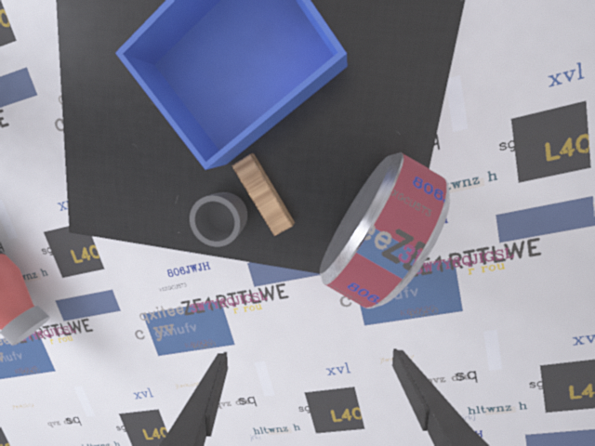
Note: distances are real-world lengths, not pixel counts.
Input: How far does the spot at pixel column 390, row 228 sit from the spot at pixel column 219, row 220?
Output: ~14.0 cm.
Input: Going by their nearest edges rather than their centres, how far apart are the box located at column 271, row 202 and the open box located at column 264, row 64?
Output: ~0.4 cm.
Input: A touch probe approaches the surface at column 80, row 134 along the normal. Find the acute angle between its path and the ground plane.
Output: ~90 deg.
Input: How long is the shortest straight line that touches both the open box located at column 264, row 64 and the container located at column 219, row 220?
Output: ~1.8 cm.
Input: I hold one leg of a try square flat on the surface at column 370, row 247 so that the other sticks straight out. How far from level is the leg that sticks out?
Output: ~87 deg.
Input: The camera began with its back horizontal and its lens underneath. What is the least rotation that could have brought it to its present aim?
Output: ~16 deg.
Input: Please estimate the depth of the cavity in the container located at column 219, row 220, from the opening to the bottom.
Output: ~2.1 cm.
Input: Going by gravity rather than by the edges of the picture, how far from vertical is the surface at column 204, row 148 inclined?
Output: ~0 deg.
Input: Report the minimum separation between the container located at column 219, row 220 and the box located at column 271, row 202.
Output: ~0.9 cm.
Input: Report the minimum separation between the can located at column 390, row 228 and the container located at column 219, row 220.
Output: ~5.9 cm.
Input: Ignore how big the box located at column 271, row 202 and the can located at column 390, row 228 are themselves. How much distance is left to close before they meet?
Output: ~2.9 cm.
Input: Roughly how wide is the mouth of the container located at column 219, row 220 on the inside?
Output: ~2.8 cm.
